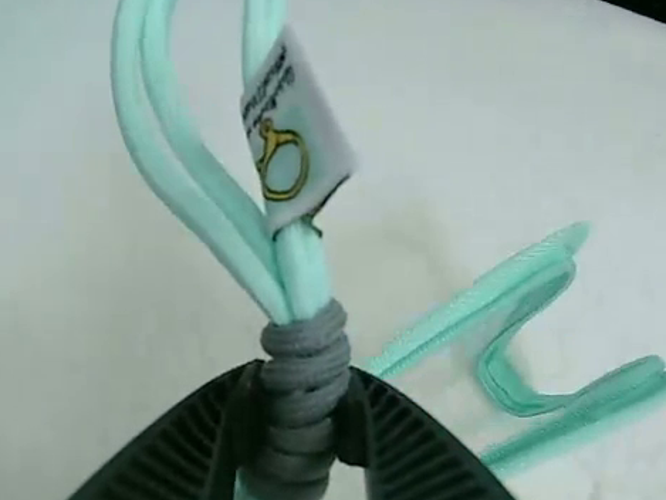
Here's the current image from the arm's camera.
From the lens, the paper tag at (303,154) is about eleven centimetres away.
The true length of the paper tag at (303,154), not its pixel size, is three centimetres.
